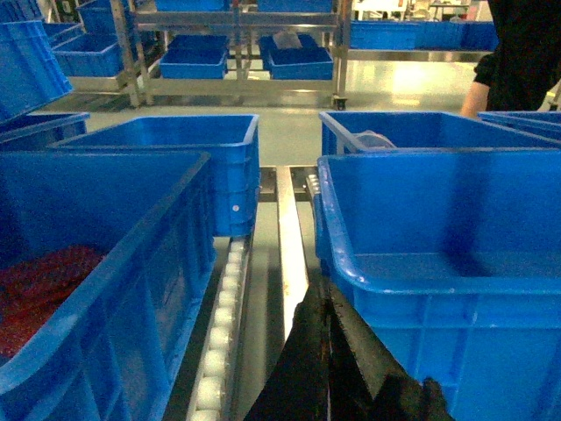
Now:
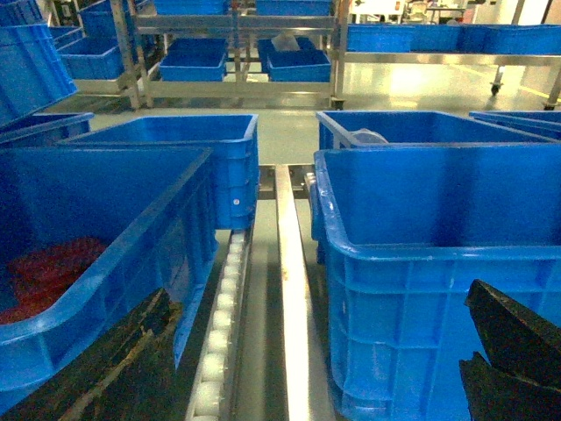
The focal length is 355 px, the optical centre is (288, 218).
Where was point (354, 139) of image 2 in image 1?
[359, 143]
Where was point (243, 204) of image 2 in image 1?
[243, 211]
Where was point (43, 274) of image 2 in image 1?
[30, 288]
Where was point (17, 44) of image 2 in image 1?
[9, 41]
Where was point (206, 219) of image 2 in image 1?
[203, 228]
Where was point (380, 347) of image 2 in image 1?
hidden
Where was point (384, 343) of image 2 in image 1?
hidden
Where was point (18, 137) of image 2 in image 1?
[10, 139]
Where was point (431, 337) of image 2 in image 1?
[450, 372]
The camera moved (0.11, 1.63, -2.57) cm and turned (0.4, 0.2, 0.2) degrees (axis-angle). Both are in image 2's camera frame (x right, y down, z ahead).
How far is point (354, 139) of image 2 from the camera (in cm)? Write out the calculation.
Same point in image 1: (359, 143)
Lens distortion: small
Corrected for the turn = (359, 143) rotated by (-0.4, -0.2, -0.2) degrees = (357, 145)
Parallax in y = 145 - 139 = 6 px, too small to triangulate
Depth ≈ 58.5 cm
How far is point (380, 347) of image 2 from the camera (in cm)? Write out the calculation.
Same point in image 1: hidden, so can't triangulate
Depth ≈ 25.8 cm
